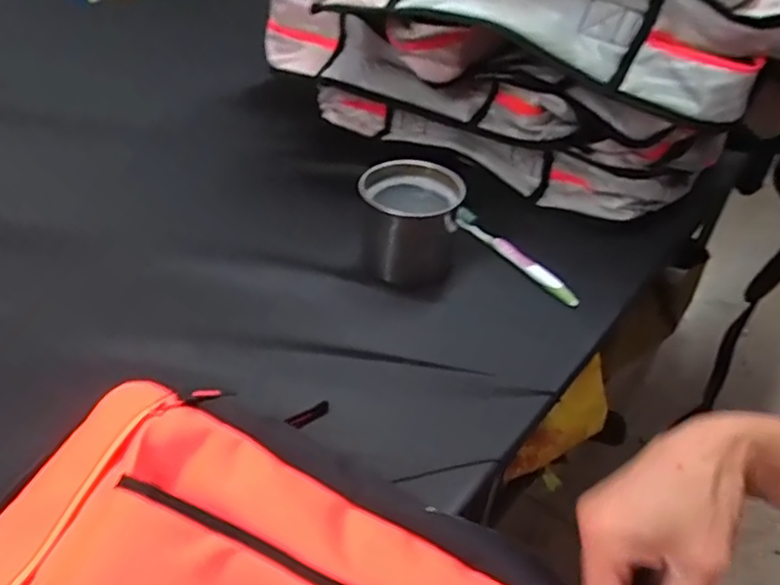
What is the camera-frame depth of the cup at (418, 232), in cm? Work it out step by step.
Edge pixels: (411, 158), (411, 290)
Actual size parallel to the image plane ~ 14.0 cm
Apparent size = 290 - 158 = 132 px
Focal length ~ 630 px
Distance = focal length * actual size / apparent size = 630 * 14.0 / 132 = 66.8 cm
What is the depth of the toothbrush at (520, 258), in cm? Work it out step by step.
Edge pixels: (456, 213), (578, 306)
Actual size parallel to the image plane ~ 17.2 cm
Apparent size = sqrt((578 - 456)**2 + (306 - 213)**2) = 153 px
Distance = focal length * actual size / apparent size = 630 * 17.2 / 153 = 70.8 cm
